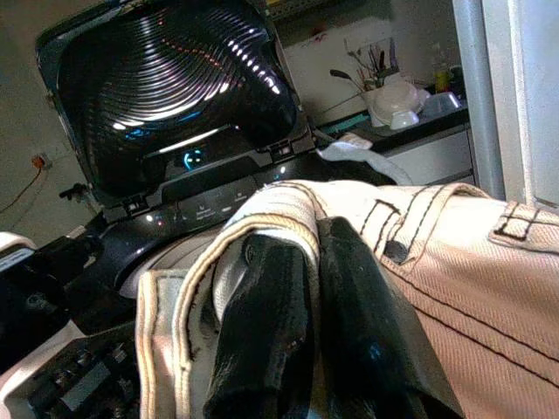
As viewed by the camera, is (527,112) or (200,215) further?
(200,215)

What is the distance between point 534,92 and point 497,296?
264 millimetres

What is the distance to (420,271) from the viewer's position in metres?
0.104

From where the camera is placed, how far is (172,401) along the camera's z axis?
0.087m

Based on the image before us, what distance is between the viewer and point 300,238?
3.03 inches

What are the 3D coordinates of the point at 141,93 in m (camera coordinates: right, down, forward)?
(-0.265, -0.211, 0.675)

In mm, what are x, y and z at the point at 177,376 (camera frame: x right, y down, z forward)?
(-24, 41, 83)

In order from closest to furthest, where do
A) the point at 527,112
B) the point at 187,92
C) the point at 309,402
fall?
1. the point at 309,402
2. the point at 527,112
3. the point at 187,92

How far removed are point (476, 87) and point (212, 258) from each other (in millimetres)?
318

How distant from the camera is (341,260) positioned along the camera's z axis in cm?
7.2

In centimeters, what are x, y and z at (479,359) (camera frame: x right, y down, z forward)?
(4.8, 3.7, 8.4)

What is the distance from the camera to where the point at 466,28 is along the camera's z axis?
0.301m

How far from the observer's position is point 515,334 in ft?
0.275

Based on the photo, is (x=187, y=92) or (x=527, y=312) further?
(x=187, y=92)

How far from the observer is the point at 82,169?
2.337ft

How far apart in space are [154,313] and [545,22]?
0.316 meters

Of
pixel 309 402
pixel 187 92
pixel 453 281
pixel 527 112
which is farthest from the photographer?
pixel 187 92

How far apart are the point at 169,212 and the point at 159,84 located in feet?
0.847

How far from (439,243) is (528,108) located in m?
0.259

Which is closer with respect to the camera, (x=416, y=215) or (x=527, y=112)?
(x=416, y=215)

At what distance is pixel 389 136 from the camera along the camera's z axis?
2.780 feet

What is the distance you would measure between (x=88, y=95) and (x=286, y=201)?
733 mm

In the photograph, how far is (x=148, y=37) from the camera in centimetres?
67.1
